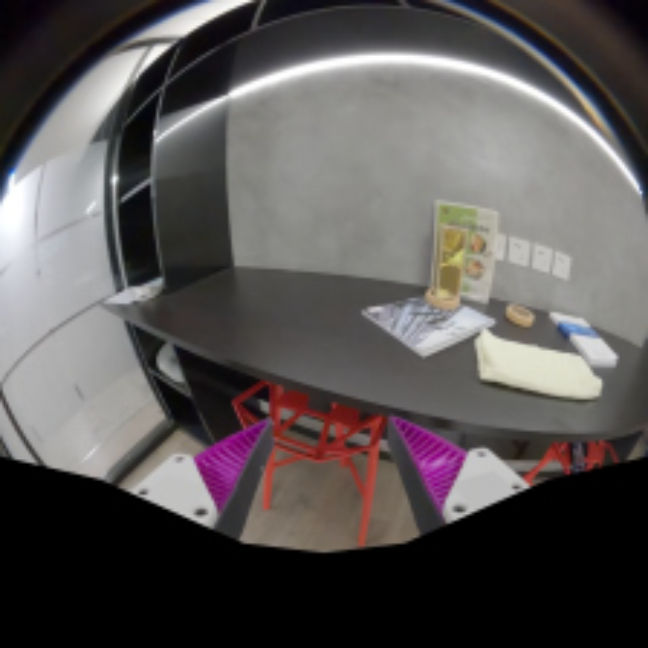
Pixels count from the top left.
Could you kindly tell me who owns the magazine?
The photo can't tell me that.
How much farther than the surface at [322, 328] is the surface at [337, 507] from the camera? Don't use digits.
forty centimetres
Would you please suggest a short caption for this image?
Gripper facing a dark desk
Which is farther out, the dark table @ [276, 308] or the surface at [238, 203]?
the surface at [238, 203]
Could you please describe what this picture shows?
A wide-angle view from a gripper shows a dark table against a grey wall, with a magazine, a pale folded cloth and a few other items on top and red chairs underneath.
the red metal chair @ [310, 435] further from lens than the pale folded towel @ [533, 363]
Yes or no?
yes
